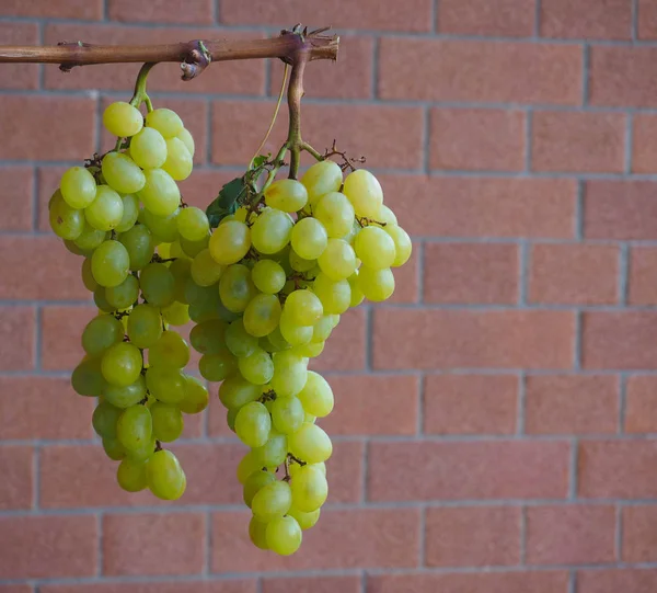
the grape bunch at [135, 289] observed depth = 0.76 m
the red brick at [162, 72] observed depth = 1.33 m
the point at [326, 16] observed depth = 1.34 m
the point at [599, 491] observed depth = 1.43 m
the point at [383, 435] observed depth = 1.39 m
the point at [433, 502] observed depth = 1.41 m
